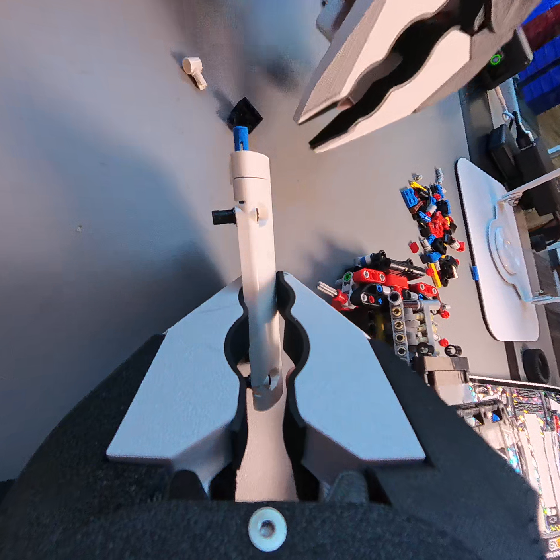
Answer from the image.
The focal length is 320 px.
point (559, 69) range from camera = 385.2 centimeters
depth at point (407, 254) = 29.1 centimeters
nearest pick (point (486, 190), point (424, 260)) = point (424, 260)
